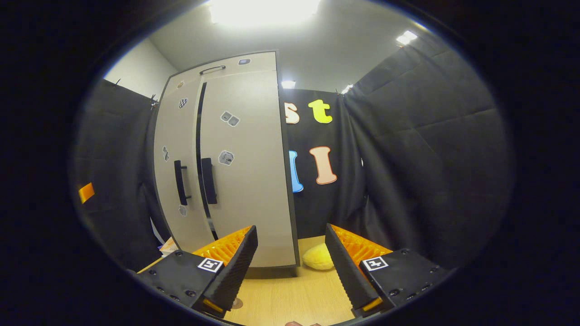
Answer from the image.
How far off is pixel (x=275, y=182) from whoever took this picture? Around 38.2 centimetres.
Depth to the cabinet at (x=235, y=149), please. The cabinet at (x=235, y=149) sits about 34.9 centimetres away.
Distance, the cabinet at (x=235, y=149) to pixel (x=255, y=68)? 32.8 centimetres or so.
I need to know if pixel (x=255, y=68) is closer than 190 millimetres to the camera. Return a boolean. false
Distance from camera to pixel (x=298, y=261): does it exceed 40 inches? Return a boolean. false
